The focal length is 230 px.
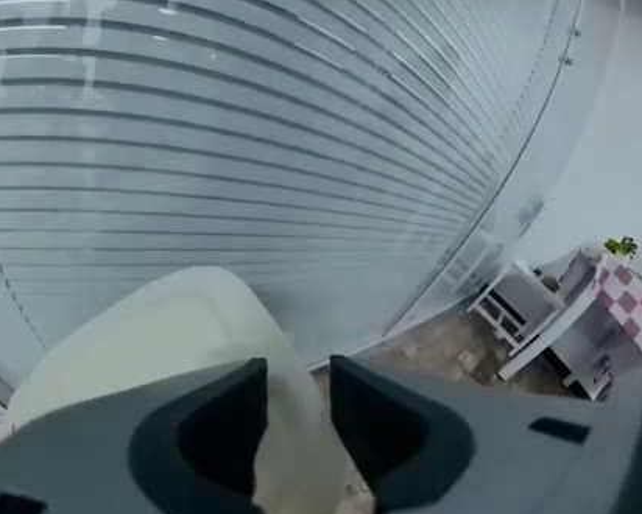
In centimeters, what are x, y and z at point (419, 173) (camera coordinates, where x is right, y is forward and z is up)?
(14.9, 33.0, 12.2)

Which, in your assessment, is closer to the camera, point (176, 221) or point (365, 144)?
point (176, 221)

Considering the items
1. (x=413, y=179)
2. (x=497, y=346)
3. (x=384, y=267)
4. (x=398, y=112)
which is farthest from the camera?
(x=497, y=346)

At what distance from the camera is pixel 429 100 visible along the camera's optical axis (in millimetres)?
233

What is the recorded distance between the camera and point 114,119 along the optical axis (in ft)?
0.348

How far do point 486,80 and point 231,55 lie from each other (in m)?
0.351

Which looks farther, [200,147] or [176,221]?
[176,221]

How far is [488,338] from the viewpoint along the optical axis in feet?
3.660

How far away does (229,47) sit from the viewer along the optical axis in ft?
0.381

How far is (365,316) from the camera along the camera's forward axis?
0.637 meters

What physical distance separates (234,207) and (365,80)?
0.170m

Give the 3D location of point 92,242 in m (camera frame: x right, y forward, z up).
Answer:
(-0.194, 0.148, 0.011)

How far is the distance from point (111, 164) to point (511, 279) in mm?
1830

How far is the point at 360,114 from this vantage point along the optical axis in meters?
0.205

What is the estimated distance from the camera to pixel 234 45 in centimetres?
11.7

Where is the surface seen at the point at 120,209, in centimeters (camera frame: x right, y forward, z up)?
(-15.9, 14.7, 3.7)

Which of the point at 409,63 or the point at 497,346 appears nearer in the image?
the point at 409,63

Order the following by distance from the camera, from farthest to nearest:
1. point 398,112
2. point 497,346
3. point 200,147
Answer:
point 497,346, point 398,112, point 200,147

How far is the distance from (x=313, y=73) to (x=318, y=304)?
0.373 metres

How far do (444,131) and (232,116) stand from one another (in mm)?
281

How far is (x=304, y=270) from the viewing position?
0.345 metres

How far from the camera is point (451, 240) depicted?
23.59 inches

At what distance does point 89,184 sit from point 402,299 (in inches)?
29.07
